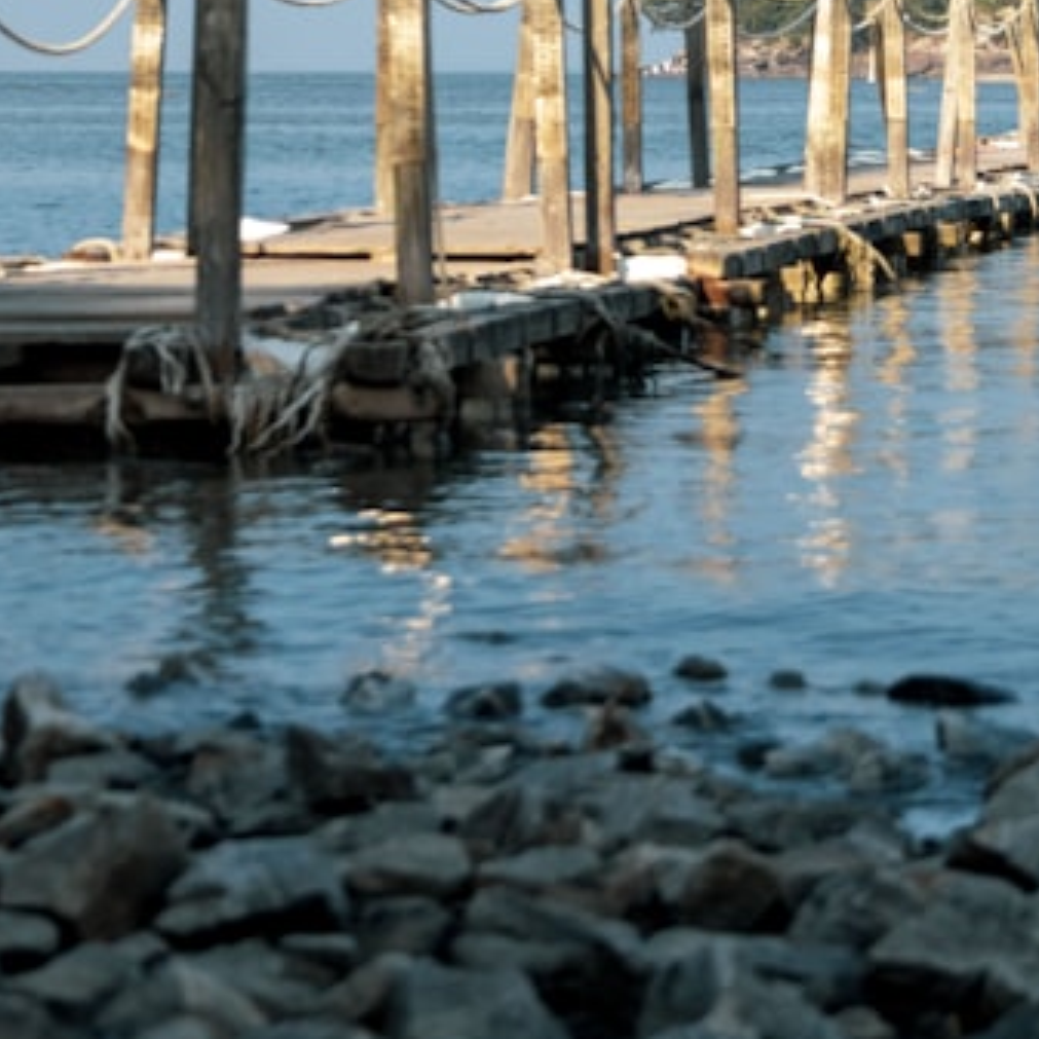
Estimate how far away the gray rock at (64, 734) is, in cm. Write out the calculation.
Opposite edges: (0, 741), (117, 741)
True span ≈ 31.7 cm
Span in the image = 117 - 0 = 117 px
Focal length ≈ 3470 px
Depth = focal length * true span / span in the image = 3470 * 31.7 / 117 = 940.2 cm
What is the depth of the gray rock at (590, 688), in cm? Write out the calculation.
Opposite edges: (542, 688), (652, 688)
True span ≈ 33.5 cm
Span in the image = 652 - 542 = 110 px
Depth = focal length * true span / span in the image = 3470 * 33.5 / 110 = 1056.8 cm
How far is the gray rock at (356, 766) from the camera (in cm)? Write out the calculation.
Opposite edges: (284, 764), (415, 788)
True span ≈ 33.4 cm
Span in the image = sqrt((415 - 284)^2 + (788 - 764)^2) = 133 px
Depth = focal length * true span / span in the image = 3470 * 33.4 / 133 = 871.4 cm
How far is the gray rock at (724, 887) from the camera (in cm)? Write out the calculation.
Opposite edges: (660, 895), (788, 895)
True span ≈ 27.7 cm
Span in the image = 788 - 660 = 128 px
Depth = focal length * true span / span in the image = 3470 * 27.7 / 128 = 750.9 cm
